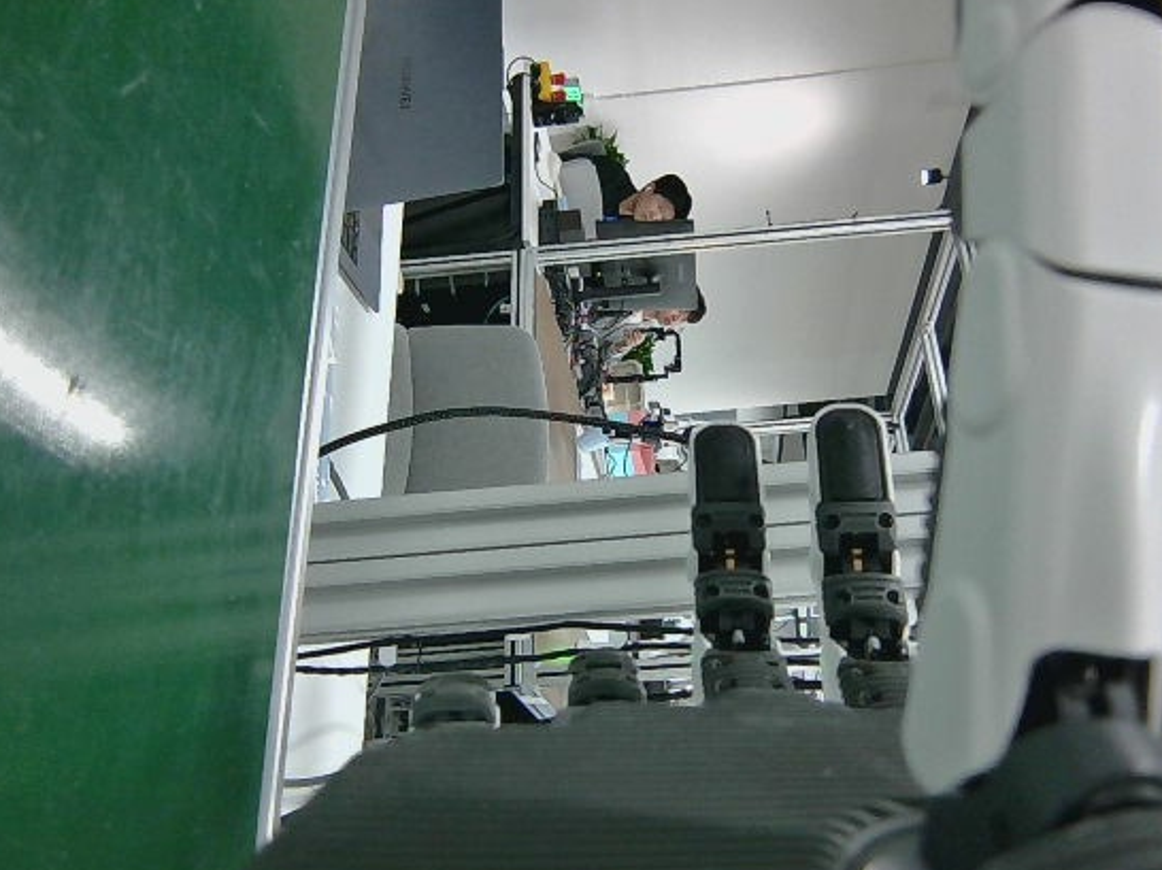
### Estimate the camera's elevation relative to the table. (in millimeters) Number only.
112

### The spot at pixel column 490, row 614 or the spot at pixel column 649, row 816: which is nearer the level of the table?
spot at pixel column 490, row 614

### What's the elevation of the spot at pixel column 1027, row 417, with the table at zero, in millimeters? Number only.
142

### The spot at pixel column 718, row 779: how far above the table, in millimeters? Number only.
116

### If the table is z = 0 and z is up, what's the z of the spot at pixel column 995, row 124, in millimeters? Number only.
144

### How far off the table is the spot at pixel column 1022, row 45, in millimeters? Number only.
146

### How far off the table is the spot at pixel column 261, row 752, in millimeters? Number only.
0

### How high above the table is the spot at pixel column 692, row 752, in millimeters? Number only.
114

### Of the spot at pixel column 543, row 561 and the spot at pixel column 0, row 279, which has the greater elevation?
spot at pixel column 543, row 561

